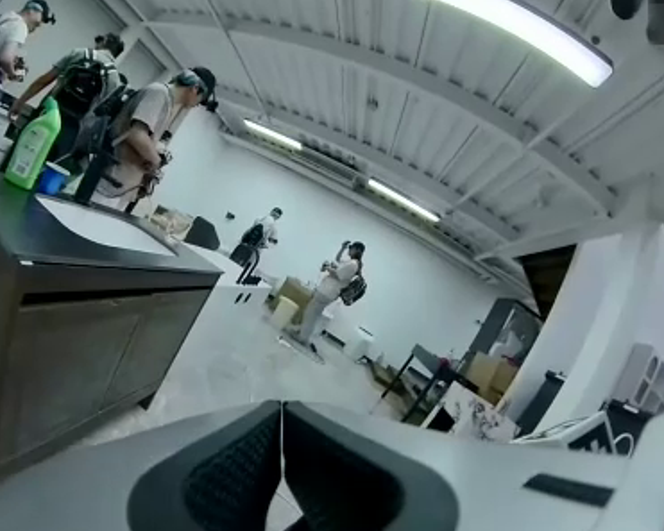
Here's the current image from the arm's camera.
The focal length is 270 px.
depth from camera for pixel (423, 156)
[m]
3.413 m.
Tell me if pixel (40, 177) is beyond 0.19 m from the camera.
Yes.
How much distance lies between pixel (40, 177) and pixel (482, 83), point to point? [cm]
278.2 cm.
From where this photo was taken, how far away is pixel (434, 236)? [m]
4.794 m.
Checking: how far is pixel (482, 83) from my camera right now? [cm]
190.6 cm.
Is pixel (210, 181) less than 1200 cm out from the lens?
Yes.
